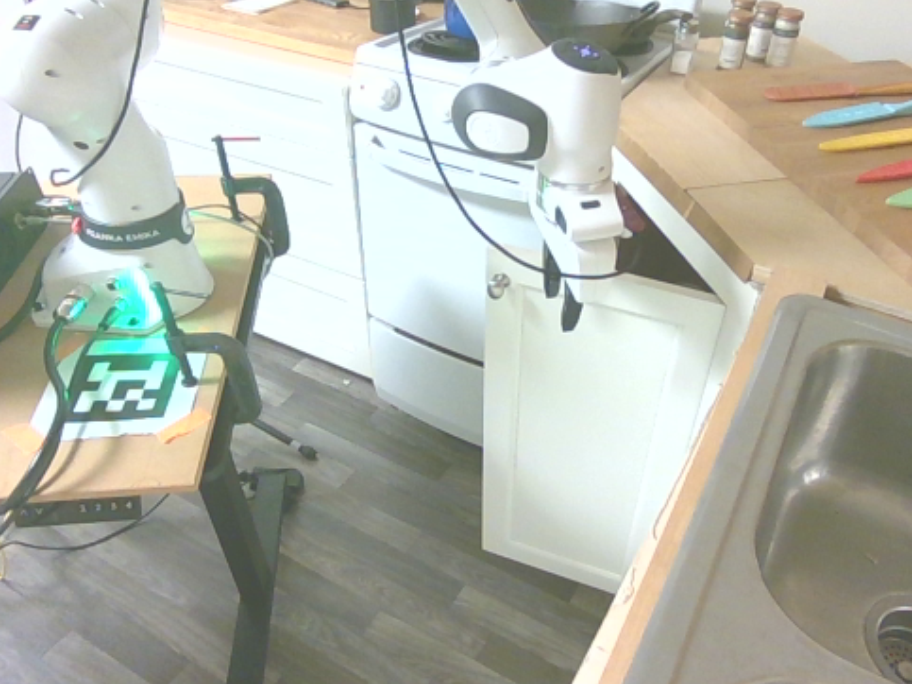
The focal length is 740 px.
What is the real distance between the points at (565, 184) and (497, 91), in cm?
12.2
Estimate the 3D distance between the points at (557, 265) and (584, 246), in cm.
17.0
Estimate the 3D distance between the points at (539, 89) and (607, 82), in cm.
6.8
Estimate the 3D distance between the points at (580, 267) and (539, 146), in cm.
13.6
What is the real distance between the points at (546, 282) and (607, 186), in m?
0.202
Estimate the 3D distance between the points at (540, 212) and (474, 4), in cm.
25.3
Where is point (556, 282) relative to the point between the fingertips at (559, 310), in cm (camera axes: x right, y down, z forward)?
-0.4, -3.8, 1.2
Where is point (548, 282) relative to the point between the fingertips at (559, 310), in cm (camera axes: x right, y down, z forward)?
-1.4, -3.8, 0.9
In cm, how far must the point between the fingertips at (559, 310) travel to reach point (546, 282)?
4.2
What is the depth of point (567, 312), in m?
0.912
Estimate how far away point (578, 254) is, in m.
0.800
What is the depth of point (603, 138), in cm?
76.9
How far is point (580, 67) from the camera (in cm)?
72.4
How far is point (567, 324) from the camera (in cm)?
93.1
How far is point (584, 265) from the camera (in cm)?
80.5
